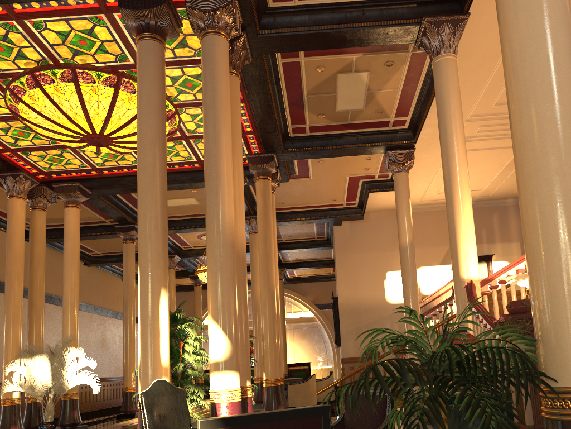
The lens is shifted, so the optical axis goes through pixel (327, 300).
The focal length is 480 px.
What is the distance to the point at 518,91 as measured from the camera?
2.42 meters

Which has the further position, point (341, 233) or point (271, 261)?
point (341, 233)

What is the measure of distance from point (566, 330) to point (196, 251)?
18.7 metres

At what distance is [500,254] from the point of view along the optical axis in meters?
16.4

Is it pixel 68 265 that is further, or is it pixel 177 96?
pixel 68 265

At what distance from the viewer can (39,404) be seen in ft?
36.6

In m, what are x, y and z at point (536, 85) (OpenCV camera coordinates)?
(1.01, -1.04, 2.35)

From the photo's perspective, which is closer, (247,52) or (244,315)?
(244,315)

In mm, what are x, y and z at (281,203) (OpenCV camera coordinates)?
(-1344, -3028, 15094)

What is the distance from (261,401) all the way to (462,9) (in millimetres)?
10913

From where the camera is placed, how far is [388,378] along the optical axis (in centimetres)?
240

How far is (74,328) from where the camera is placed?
11349 mm

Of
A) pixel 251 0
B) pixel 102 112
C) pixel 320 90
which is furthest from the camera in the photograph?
pixel 320 90

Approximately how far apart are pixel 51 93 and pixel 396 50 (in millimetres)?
5740

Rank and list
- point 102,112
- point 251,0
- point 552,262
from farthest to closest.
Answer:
point 102,112 → point 251,0 → point 552,262

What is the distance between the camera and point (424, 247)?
16477mm

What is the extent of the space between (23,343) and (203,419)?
16.3 m

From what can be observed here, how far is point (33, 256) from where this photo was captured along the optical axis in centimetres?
1152

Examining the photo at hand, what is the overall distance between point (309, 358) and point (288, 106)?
62.6 feet

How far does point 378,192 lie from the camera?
49.5ft

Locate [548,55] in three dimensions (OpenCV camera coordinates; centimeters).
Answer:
(107, -118, 234)

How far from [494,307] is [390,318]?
9.81m

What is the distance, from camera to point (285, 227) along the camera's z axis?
17.6 metres
